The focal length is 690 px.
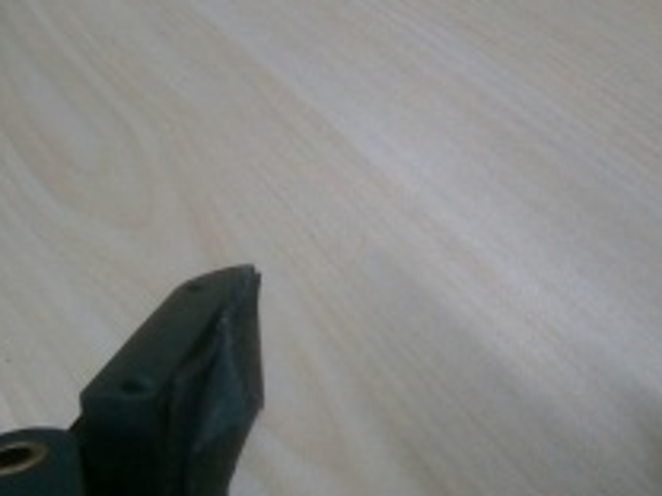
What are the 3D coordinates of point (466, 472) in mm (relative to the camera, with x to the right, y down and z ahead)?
(24, 40, 121)

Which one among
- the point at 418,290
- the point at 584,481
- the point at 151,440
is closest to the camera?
the point at 151,440

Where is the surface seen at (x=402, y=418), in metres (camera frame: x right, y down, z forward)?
(0.014, 0.032, 0.129)

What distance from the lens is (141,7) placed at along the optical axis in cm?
20.4

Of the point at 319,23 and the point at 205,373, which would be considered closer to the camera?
the point at 205,373

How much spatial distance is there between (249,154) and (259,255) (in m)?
0.028

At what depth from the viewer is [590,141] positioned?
0.472ft

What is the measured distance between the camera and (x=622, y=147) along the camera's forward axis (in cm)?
14.1

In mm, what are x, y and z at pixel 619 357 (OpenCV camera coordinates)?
(53, 20, 122)

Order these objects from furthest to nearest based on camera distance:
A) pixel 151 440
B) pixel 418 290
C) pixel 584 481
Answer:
1. pixel 418 290
2. pixel 584 481
3. pixel 151 440

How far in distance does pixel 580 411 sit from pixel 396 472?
0.115ft

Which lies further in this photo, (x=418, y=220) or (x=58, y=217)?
(x=58, y=217)

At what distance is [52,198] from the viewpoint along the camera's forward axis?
17.9 cm

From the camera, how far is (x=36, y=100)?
0.198 metres

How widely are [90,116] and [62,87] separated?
1.6 centimetres

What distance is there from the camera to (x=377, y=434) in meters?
0.129

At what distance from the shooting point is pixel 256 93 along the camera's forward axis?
177 millimetres

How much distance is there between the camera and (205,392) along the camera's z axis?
0.079 metres

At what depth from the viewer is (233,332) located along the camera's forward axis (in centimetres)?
8.9

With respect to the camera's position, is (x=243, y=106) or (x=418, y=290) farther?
(x=243, y=106)

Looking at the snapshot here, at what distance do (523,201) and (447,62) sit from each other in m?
0.043

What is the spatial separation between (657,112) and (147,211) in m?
0.118
